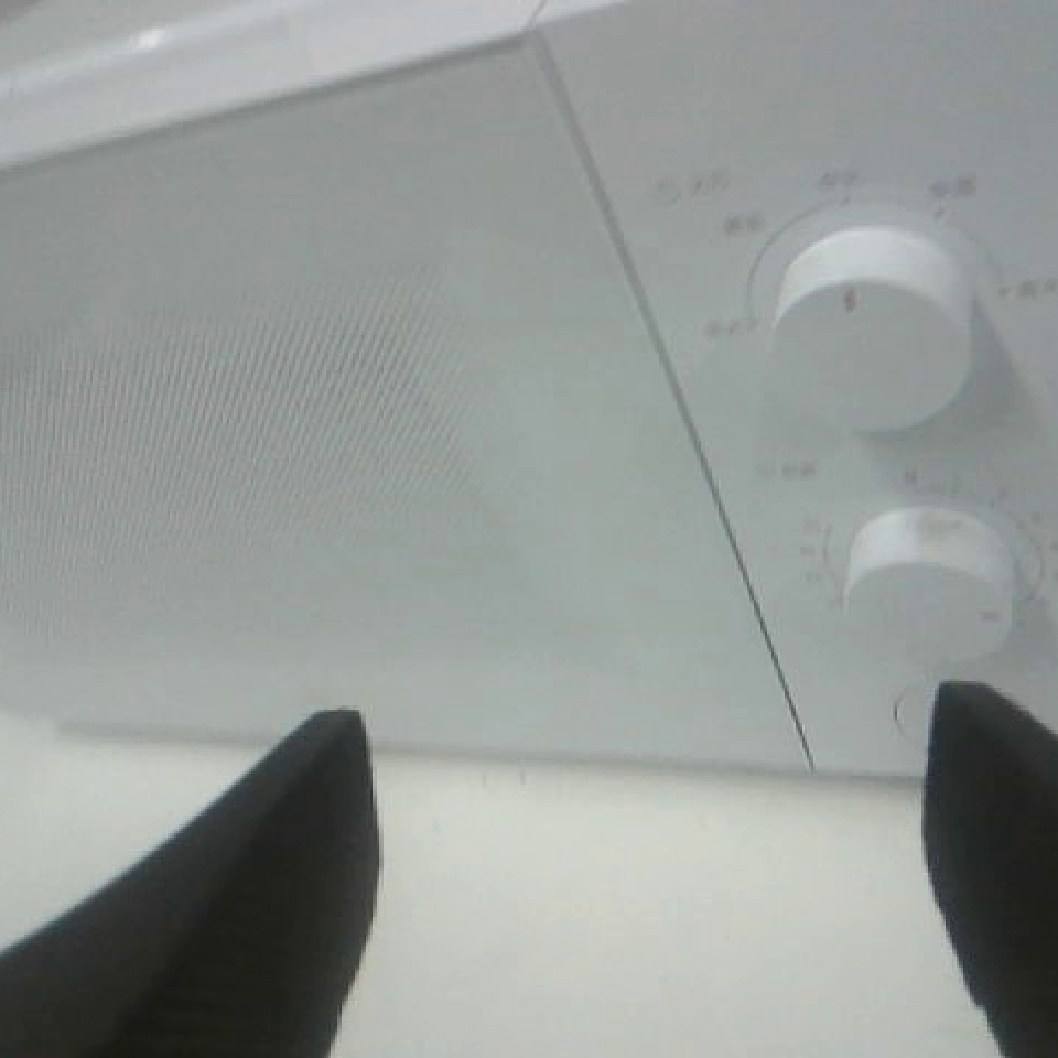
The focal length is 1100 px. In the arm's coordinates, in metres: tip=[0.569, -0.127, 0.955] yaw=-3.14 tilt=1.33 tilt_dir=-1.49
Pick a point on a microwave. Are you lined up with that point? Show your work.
Microwave: at (576, 380)
Going straight down, the gripper lands: below the image
Error right in the image ≈ -0.014 m
Error up in the image ≈ 0.123 m
Image right, in the arm's axes = (cos(yaw), sin(yaw)) = (cos(-3.14), sin(-3.14)) = (-1.000, -0.002)
Image up, in the arm's axes = (-sin(yaw), cos(yaw)) = (0.002, -1.000)
Move = error right * image right + error up * image up = -0.014 * (-1.000, -0.002) + 0.123 * (0.002, -1.000) = (0.014, -0.123) m
New position = tip + move = (0.569, -0.127) + (0.014, -0.123) = (0.583, -0.250) m
Length of the move = sqrt(0.014^2 + (-0.123)^2) = 0.124 m
Lined up (within 0.02 m)? 0.124 >= 0.02, so no
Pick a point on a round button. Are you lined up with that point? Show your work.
Round button: at (871, 331)
Going straight down, the gripper lands: below the image
Error right in the image ≈ 0.044 m
Error up in the image ≈ 0.094 m
Image right, in the arm's axes = (cos(yaw), sin(yaw)) = (cos(-3.14), sin(-3.14)) = (-1.000, -0.002)
Image up, in the arm's axes = (-sin(yaw), cos(yaw)) = (0.002, -1.000)
Move = error right * image right + error up * image up = 0.044 * (-1.000, -0.002) + 0.094 * (0.002, -1.000) = (-0.044, -0.094) m
New position = tip + move = (0.569, -0.127) + (-0.044, -0.094) = (0.525, -0.221) m
Length of the move = sqrt((-0.044)^2 + (-0.094)^2) = 0.104 m
Lined up (within 0.02 m)? 0.104 >= 0.02, so no
